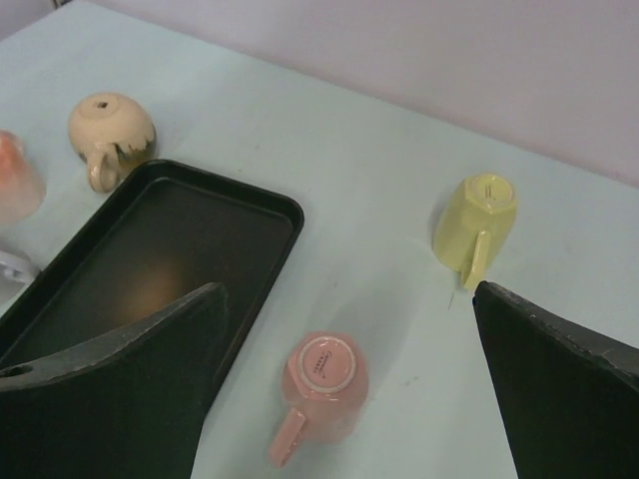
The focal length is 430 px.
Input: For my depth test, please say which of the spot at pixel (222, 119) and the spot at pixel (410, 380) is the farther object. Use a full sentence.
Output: Of the spot at pixel (222, 119) and the spot at pixel (410, 380), the one farther from the camera is the spot at pixel (222, 119).
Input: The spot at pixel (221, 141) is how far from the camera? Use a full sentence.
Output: The range from the camera to the spot at pixel (221, 141) is 650 mm.
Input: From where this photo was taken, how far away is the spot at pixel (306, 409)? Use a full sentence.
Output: The camera is separated from the spot at pixel (306, 409) by 344 mm.
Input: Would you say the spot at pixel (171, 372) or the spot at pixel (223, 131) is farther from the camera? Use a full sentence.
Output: When the spot at pixel (171, 372) and the spot at pixel (223, 131) are compared by camera distance, the farther is the spot at pixel (223, 131).
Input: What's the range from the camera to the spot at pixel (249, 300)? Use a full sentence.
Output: Relative to the camera, the spot at pixel (249, 300) sits at a depth of 499 mm.
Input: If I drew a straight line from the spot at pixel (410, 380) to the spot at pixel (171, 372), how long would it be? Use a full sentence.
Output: The spot at pixel (171, 372) lies at a distance from the spot at pixel (410, 380) of about 385 mm.
